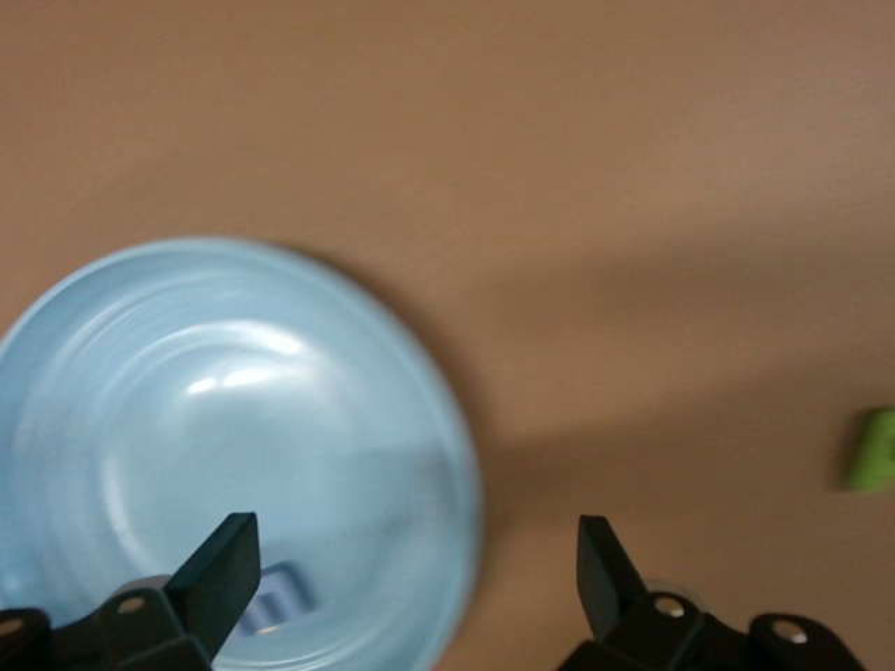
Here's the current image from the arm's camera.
Q1. Of the two sideways gaps around the blue plate at (210, 406), is the gap to the left border the larger one?
A1. no

Q2. Pulling the blue letter at (277, 599) toward the side edge of the photo it's farthest from: right or left?
A2. right

